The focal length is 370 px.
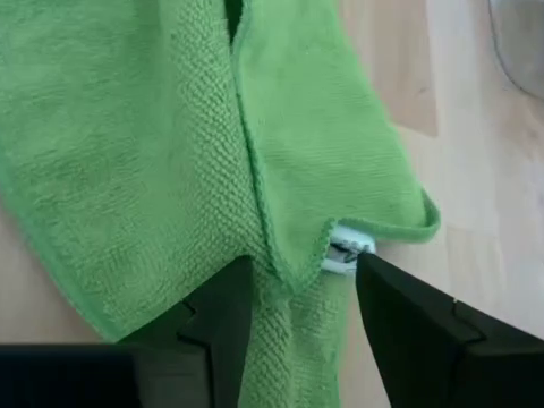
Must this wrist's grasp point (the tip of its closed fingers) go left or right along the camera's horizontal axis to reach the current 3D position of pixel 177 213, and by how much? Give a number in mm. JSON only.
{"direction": "left", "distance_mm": 39}

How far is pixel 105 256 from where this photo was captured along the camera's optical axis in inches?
4.42

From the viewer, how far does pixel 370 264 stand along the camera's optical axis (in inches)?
3.79

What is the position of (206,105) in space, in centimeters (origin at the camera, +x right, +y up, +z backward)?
(-2.0, 3.1, -11.5)

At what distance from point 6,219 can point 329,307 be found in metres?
0.109

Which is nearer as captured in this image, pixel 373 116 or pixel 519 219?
pixel 373 116

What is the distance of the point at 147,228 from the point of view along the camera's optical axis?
117mm

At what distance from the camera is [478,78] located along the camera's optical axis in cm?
24.8

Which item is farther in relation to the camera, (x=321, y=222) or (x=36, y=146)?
(x=321, y=222)

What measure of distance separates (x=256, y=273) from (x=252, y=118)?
55 millimetres

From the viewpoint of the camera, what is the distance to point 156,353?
0.039 metres

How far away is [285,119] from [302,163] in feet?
0.064

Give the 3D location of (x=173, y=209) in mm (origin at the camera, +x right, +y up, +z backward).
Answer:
(-31, -2, -117)

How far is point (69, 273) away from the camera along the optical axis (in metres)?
0.107

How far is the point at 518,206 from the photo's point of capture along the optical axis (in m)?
0.233

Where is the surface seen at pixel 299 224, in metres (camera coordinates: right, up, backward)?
(0.010, -0.007, -0.131)

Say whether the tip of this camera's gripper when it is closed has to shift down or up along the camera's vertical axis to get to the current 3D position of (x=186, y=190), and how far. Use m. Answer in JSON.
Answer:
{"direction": "up", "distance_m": 0.023}

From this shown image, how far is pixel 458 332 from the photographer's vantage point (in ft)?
0.202

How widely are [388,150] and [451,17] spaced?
0.517 ft

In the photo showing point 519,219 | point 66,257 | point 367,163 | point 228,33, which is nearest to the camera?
point 66,257

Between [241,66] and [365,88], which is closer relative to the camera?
[241,66]

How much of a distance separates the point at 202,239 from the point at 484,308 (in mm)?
164

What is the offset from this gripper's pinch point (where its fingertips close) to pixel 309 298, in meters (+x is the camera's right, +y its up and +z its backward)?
(0.004, -0.015, -0.023)

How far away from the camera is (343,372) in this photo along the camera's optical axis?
0.476ft

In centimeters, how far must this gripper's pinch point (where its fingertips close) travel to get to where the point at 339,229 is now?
3.3

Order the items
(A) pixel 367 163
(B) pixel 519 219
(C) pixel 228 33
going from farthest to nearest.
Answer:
(B) pixel 519 219 → (A) pixel 367 163 → (C) pixel 228 33

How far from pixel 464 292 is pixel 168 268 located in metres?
0.154
